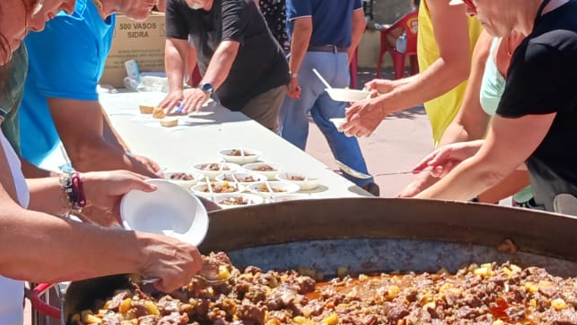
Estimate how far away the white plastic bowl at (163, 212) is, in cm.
261.9
